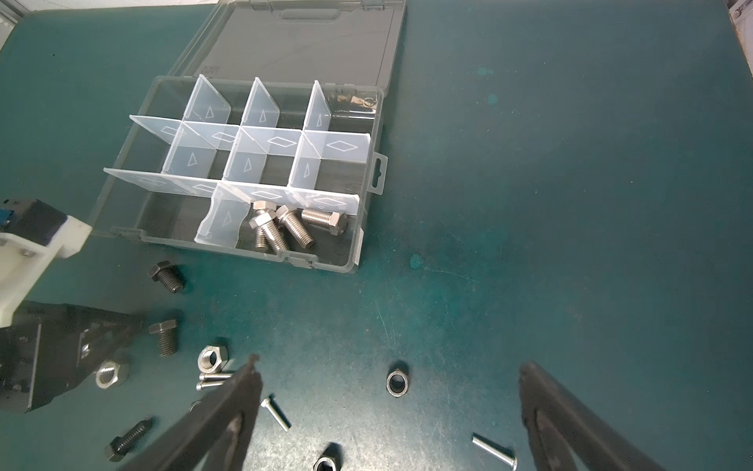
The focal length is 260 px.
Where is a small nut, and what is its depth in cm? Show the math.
Location: (213, 357)
Endpoints: (197, 359), (227, 359)
Span in the image = 227 - 197 = 30 px
True span ~ 3.0 cm
Depth = focal length * true span / span in the image = 260 * 3.0 / 30 = 26.0 cm
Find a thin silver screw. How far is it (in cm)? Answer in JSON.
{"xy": [268, 404], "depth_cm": 26.3}
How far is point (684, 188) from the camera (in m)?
0.285
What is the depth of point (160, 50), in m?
0.440
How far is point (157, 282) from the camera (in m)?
0.317
